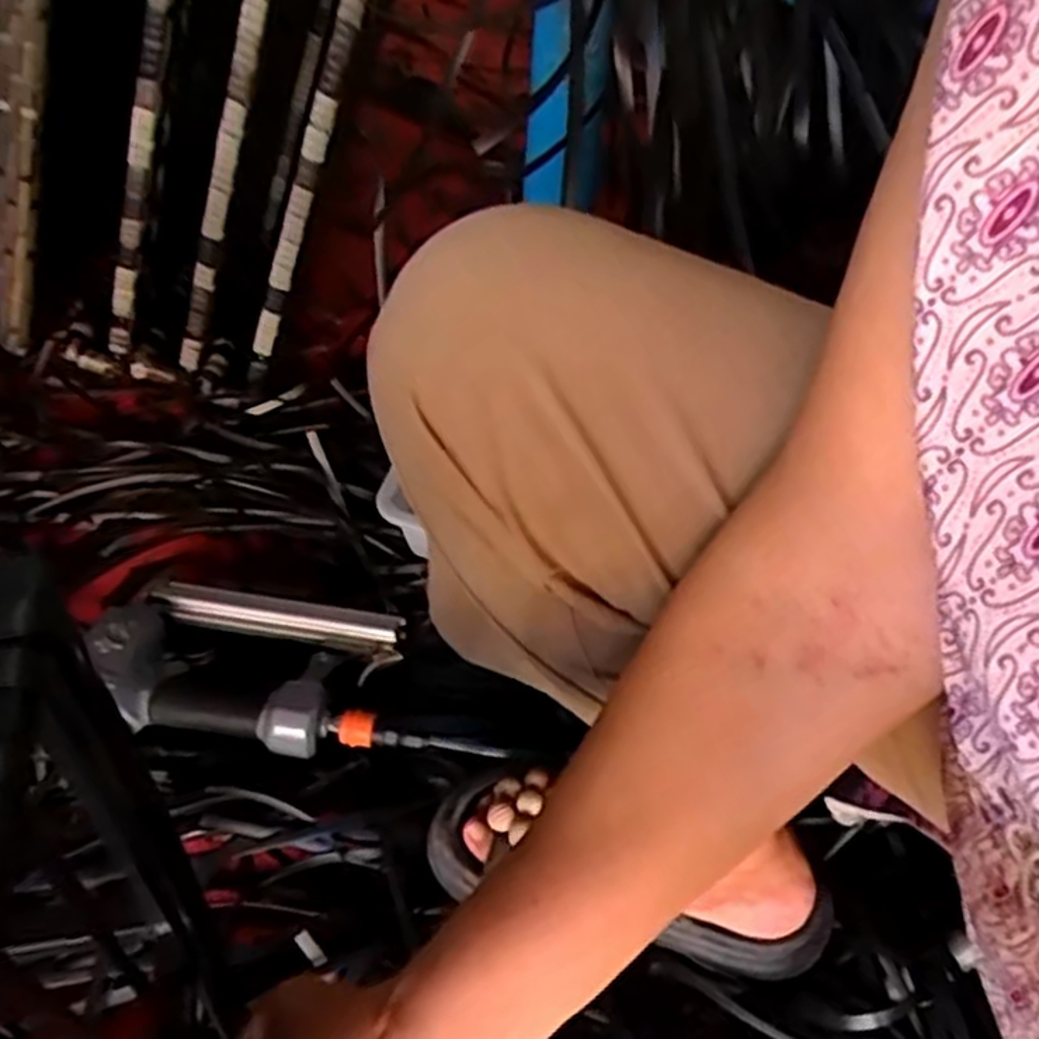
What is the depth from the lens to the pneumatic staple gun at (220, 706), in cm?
71.8
